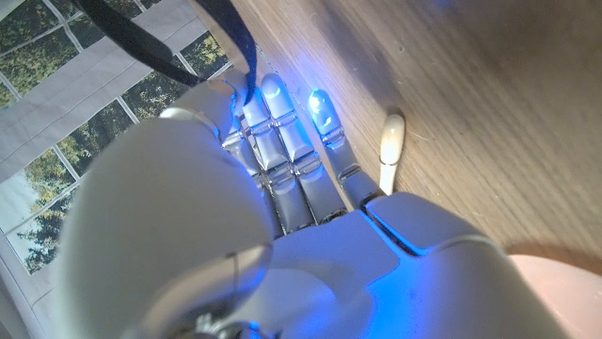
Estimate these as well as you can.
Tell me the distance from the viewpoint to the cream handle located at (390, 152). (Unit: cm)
That's 18 cm.
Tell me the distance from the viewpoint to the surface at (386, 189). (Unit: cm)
That's 21 cm.
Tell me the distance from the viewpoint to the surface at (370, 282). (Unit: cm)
That's 6 cm.
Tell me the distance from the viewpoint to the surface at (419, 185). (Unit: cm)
That's 20 cm.
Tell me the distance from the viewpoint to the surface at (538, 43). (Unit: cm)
That's 8 cm.
